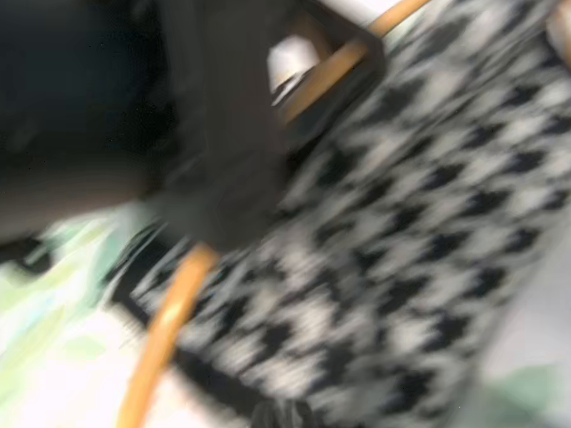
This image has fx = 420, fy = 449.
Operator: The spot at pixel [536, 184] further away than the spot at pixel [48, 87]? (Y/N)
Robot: Y.
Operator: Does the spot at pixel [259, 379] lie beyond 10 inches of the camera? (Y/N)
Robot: N.
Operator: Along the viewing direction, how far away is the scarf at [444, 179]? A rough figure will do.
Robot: Approx. 8 inches.
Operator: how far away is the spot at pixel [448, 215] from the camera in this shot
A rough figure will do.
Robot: Approx. 8 inches.
